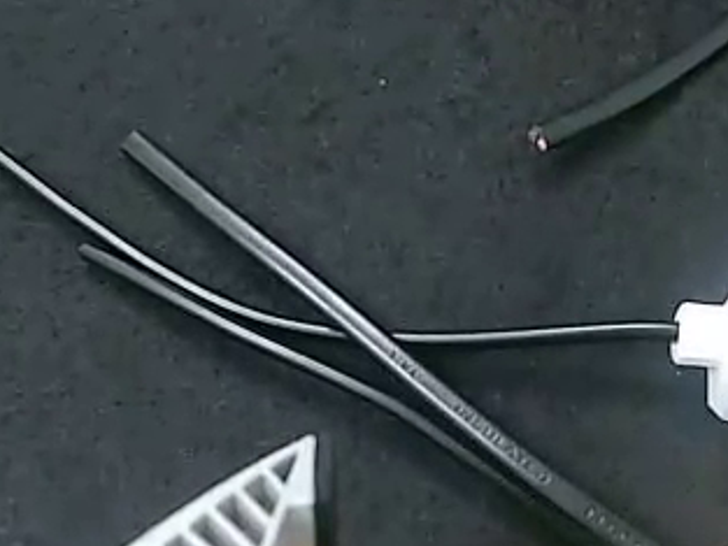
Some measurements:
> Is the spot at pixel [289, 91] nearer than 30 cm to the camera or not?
yes
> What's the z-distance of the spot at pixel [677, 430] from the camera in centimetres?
17.9 cm
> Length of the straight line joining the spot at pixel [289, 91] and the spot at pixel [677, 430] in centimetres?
9.4 cm
